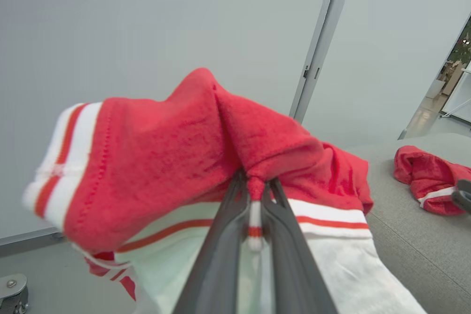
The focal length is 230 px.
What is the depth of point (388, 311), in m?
0.103
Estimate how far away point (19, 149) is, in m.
0.406
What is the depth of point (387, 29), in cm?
79.3
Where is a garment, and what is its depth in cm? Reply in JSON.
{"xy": [426, 172], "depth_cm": 42.9}
